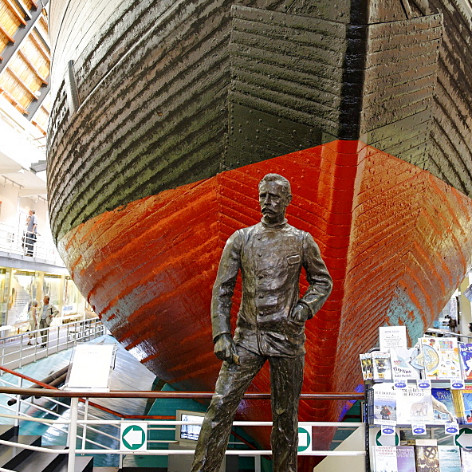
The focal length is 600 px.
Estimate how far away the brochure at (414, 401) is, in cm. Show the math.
Edge pixels: (411, 382), (411, 424)
True span ≈ 18.0 cm
Span in the image = 424 − 382 = 42 px
Distance from the camera = focal length × true span / span in the image = 600 × 18.0 / 42 = 257.1 cm
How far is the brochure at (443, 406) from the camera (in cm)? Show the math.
Edge pixels: (440, 388), (445, 420)
True span ≈ 14.8 cm
Span in the image = √((445 − 440)² + (420 − 388)²) = 32 px
Distance from the camera = focal length × true span / span in the image = 600 × 14.8 / 32 = 277.5 cm
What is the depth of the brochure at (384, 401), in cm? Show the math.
Edge pixels: (385, 382), (386, 424)
True span ≈ 18.2 cm
Span in the image = √((386 − 385)² + (424 − 382)²) = 42 px
Distance from the camera = focal length × true span / span in the image = 600 × 18.2 / 42 = 260.0 cm
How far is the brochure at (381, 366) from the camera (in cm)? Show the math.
Edge pixels: (380, 351), (382, 380)
True span ≈ 13.5 cm
Span in the image = √((382 − 380)² + (380 − 351)²) = 29 px
Distance from the camera = focal length × true span / span in the image = 600 × 13.5 / 29 = 279.3 cm
